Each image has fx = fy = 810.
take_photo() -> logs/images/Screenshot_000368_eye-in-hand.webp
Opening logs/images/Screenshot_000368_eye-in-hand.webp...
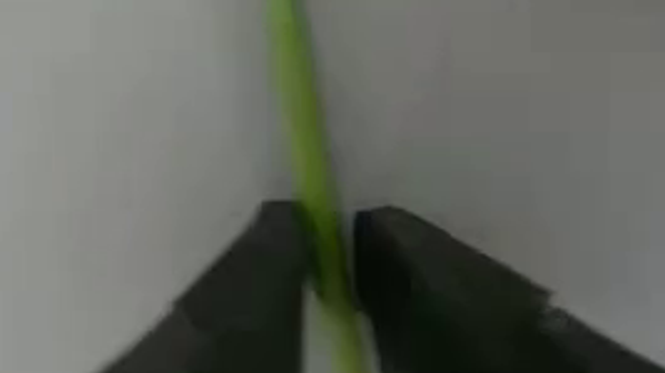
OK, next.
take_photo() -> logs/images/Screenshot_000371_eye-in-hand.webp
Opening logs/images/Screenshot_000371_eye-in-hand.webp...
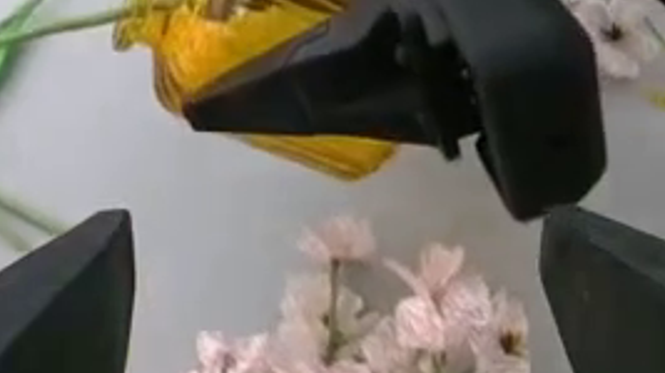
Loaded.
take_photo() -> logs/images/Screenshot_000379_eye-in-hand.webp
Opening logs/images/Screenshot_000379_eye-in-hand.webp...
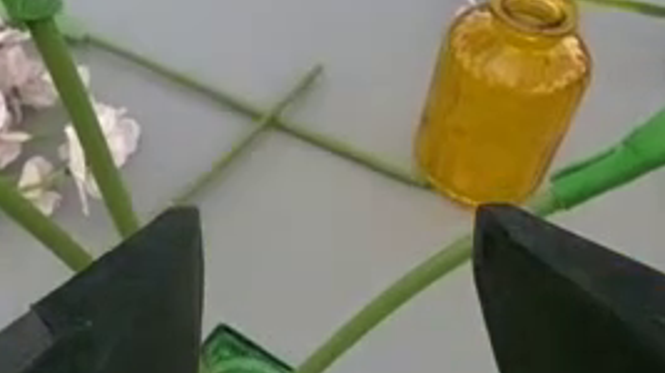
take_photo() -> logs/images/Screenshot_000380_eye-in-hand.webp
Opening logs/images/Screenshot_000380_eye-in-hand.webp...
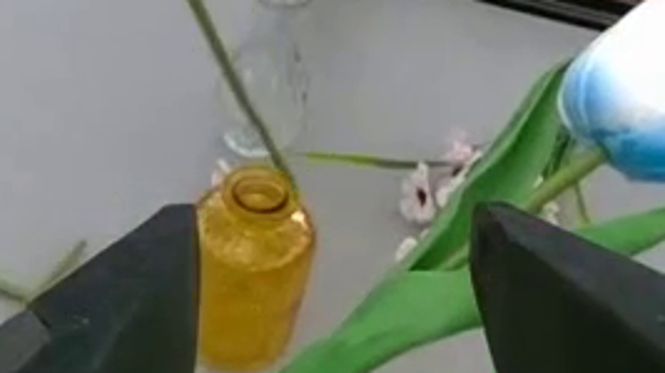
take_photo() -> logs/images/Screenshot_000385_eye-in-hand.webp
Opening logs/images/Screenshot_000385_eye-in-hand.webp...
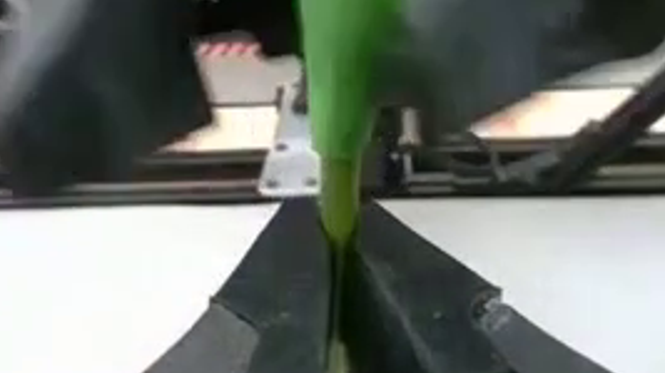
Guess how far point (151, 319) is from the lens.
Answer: 21.4 inches.
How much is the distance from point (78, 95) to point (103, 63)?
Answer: 0.4 inches.
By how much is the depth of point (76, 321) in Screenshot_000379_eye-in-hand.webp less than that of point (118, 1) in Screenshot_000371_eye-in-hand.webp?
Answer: 19.0 inches.
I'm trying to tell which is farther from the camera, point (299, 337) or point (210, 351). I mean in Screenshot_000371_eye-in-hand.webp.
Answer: Point (299, 337).
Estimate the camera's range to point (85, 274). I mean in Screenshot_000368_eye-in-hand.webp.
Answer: 4.0 inches.
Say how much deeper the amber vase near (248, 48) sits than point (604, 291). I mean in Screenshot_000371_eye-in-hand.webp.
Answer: 5.6 inches.
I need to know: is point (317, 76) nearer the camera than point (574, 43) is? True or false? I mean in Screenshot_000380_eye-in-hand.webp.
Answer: True.
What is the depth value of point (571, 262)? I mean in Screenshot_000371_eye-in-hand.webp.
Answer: 4.0 inches.
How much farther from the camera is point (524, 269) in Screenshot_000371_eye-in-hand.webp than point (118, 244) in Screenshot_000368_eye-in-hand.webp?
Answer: 7.8 inches.
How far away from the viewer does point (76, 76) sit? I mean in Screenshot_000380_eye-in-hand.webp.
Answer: 21.3 inches.
